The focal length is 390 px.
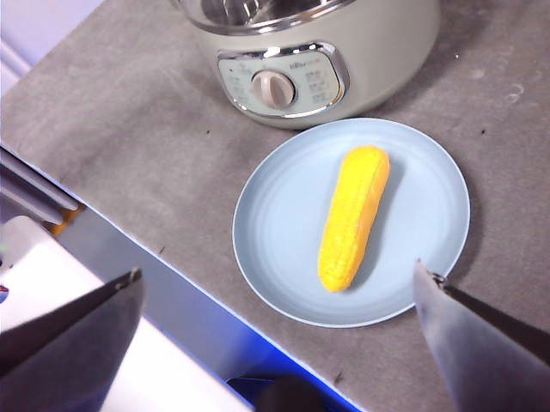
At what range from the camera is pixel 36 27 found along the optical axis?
1.24 metres

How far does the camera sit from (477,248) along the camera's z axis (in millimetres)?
302

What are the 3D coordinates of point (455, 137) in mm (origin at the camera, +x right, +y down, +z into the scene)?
(160, -62, 359)

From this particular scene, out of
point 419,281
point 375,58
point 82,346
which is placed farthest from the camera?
point 375,58

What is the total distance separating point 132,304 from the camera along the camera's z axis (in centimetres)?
10.4

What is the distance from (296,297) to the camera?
323 millimetres

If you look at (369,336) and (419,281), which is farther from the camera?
(369,336)

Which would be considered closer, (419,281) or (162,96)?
(419,281)

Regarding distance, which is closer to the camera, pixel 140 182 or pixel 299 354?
pixel 299 354

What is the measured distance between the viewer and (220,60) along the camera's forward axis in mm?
363

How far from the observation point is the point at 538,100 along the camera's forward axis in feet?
1.15

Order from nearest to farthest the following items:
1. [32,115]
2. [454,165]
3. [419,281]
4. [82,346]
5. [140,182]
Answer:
[82,346], [419,281], [454,165], [140,182], [32,115]

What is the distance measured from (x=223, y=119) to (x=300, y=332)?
0.918 ft

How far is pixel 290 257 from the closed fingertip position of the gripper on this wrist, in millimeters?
214

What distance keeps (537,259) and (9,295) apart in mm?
539

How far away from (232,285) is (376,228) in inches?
5.48

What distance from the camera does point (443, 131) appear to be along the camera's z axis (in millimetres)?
367

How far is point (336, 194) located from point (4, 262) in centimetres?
43.0

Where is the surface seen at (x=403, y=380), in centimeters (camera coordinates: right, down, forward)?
(8.5, 12.3, 27.2)

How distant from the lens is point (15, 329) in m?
0.08

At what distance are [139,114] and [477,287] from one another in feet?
1.51

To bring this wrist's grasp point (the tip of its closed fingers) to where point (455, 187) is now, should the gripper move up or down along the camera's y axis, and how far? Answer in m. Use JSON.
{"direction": "up", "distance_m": 0.040}

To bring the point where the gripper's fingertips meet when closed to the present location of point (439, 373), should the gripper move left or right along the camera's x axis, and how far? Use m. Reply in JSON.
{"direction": "right", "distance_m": 0.042}

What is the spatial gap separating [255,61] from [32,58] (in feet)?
4.22

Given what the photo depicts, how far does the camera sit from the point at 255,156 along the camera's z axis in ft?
1.41

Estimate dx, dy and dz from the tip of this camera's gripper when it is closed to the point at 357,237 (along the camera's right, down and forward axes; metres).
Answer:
(0.060, 0.000, 0.171)

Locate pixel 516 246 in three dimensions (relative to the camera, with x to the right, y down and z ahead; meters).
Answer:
(0.177, 0.032, 0.294)
